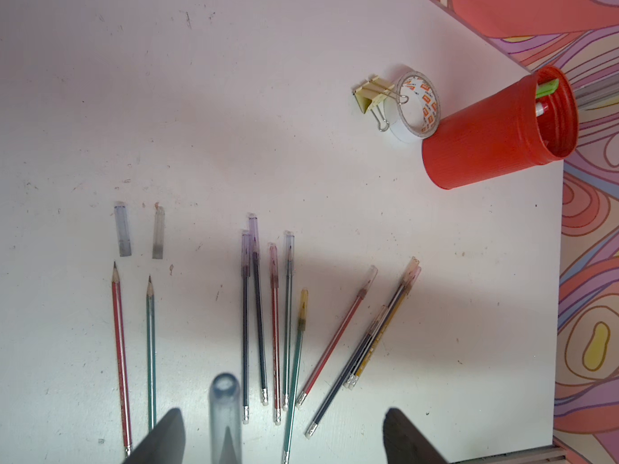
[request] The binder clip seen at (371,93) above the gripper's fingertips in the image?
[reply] Yes.
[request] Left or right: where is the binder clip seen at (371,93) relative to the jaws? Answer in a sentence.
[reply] Compared with the jaws, the binder clip seen at (371,93) is off to the right.
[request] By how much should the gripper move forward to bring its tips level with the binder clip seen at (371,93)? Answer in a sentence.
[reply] Only counting the approach direction, the binder clip seen at (371,93) is forward of the fingertip plane by 40.3 cm.
